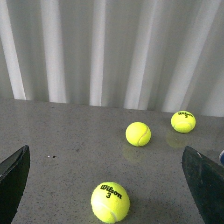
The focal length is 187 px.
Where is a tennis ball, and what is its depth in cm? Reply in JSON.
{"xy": [109, 202], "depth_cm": 30.7}
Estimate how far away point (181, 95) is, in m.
0.636
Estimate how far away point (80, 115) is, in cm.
64.5
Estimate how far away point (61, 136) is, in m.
0.540
